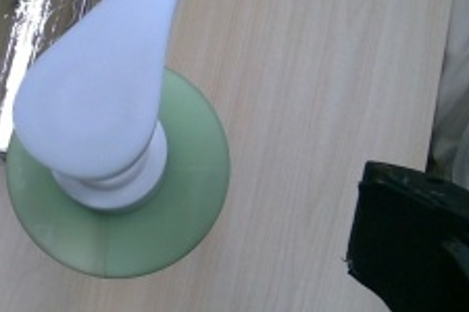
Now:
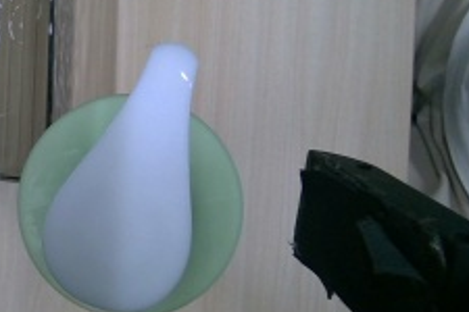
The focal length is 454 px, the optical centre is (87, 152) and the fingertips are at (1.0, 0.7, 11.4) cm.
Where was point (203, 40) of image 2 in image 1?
[225, 70]
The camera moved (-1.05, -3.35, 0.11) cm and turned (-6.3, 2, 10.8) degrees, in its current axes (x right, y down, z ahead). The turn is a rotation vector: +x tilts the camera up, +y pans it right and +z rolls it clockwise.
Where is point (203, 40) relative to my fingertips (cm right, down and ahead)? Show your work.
Same point in image 1: (225, 70)
Lens distortion: small
Without the rotation = (225, 70) rotated by (6.3, -2, -10.8) degrees = (189, -5)
Shift in y = -5 − 40 = -45 px
Pixels from centre = -5 − 152 = -157 px
Depth = (focal length × move down − pixels from centre × move ahead) ÷ shift = (454 × (-3.35) − (-157) × 0.11) ÷ (-45) = (-1520.9 − (-17.27)) ÷ (-45) = -1503.63 ÷ (-45) = 33.4 cm
Right of the camera = (x − centre x) × depth ÷ focal length = (203 − 87) × 33.4 ÷ 454 = 8.5 cm
Down from the camera = (y − centre y) × depth ÷ focal length = (40 − 152) × 33.4 ÷ 454 = -8.2 cm
From the fingertips = (right, down, depth) − fingertips = (8.5, -8.2, 33.4) − (1.0, 0.7, 11.4) = (7.5, -8.9, 22.0) cm
Would the fingertips close on that exact spot? no
